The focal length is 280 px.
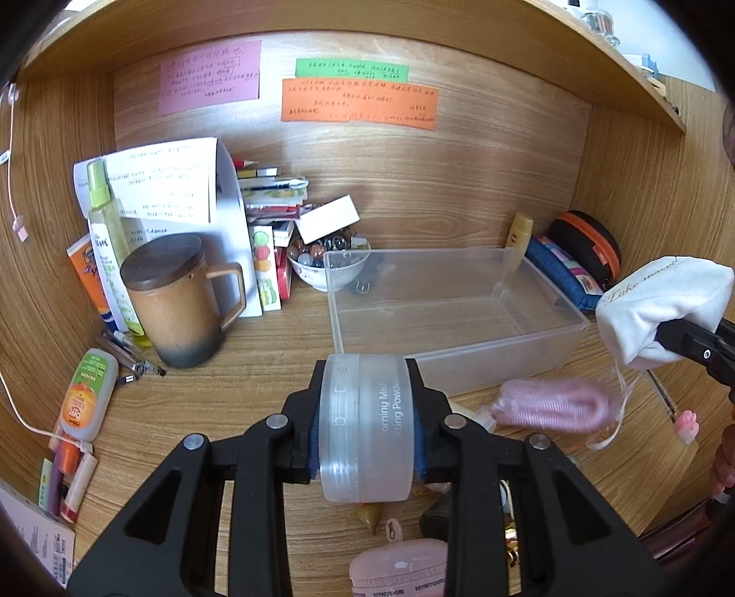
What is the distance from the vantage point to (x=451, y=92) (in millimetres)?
304

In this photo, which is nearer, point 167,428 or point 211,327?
point 167,428

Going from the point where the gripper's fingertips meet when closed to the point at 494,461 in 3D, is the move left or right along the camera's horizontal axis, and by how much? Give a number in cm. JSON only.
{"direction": "right", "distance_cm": 3.3}

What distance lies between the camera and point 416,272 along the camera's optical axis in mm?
339

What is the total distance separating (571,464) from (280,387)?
0.792 feet

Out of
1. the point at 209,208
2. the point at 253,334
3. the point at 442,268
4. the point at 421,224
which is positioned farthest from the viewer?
the point at 421,224

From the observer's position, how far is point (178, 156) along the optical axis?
0.528ft

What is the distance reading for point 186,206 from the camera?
0.18m

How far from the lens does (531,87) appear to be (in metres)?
0.30

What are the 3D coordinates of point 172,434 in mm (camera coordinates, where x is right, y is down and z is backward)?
(-173, 121, -185)

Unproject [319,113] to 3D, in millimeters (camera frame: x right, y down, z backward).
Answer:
(-62, -235, -303)

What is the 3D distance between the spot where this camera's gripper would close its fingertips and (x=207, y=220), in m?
0.17

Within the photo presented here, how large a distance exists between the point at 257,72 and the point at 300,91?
0.06 metres

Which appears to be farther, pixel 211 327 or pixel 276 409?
pixel 211 327

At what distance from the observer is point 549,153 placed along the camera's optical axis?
373 millimetres

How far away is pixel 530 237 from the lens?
408 mm

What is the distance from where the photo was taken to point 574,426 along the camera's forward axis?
16.8cm

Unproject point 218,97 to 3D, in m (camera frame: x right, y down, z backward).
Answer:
(-0.190, -0.255, -0.255)

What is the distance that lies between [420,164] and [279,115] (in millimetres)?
207

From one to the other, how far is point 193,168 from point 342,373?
0.19 m

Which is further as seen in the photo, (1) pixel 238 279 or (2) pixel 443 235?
(2) pixel 443 235

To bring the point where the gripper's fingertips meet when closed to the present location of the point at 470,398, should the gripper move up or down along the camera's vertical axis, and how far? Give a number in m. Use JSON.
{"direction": "down", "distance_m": 0.063}

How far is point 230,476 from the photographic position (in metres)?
0.06

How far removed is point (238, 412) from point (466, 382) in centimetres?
20.7

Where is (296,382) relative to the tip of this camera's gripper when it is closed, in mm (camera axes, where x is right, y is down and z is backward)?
(-68, 46, -123)

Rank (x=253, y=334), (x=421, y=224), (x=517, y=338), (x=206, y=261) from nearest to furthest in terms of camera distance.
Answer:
(x=517, y=338) → (x=206, y=261) → (x=253, y=334) → (x=421, y=224)

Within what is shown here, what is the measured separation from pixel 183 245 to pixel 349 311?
204 millimetres
